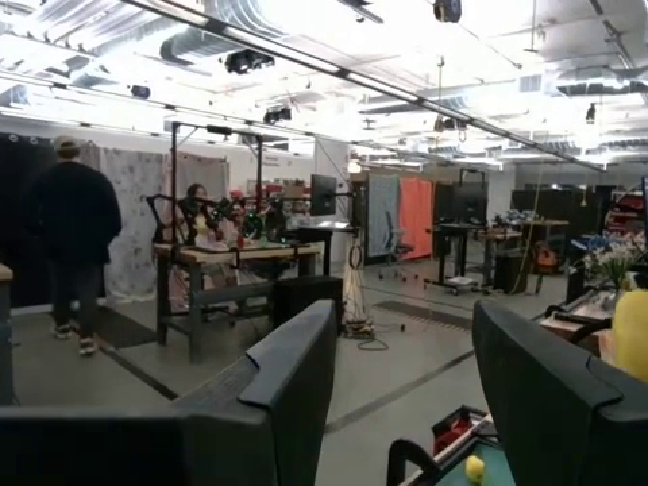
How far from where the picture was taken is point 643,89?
160.00 inches

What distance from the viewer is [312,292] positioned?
3.621m

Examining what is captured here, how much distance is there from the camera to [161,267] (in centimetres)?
375.1

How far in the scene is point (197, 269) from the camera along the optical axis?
3.395 meters

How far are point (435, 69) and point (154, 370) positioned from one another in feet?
12.509

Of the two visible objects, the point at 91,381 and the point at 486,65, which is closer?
the point at 91,381

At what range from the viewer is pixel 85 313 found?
362.5cm

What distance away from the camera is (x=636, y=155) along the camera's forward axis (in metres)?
4.478

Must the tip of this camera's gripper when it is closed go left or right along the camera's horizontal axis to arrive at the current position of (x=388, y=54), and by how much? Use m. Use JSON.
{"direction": "right", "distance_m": 0.611}

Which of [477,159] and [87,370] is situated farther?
[477,159]

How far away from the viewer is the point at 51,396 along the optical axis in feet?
9.236

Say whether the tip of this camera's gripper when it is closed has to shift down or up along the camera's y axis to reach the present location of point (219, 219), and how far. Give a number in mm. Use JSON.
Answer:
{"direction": "up", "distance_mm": 216}

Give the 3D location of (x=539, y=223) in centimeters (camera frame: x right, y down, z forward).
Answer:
(247.1, -22.7, 478.2)

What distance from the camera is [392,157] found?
214.16 inches

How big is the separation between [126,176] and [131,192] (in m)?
0.162

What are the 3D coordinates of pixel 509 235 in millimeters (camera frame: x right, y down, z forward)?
(2188, -89, 4952)

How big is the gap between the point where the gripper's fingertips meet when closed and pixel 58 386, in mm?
3421

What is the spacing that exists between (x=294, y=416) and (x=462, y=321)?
4419 millimetres

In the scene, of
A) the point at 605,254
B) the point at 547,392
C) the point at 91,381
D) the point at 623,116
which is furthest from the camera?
the point at 623,116

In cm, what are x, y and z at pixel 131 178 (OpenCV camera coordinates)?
(-187.0, -62.9, 449.4)

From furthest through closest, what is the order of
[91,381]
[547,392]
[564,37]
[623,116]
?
[623,116]
[564,37]
[91,381]
[547,392]

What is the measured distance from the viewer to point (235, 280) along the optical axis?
145.21 inches

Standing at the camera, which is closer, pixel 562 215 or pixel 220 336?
pixel 220 336

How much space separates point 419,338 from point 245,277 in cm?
159.4

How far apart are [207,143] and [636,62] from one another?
4.288 m

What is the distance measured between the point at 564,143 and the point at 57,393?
5.158 metres

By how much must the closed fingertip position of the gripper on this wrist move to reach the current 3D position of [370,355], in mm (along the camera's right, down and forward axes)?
(351, 869, 3319)
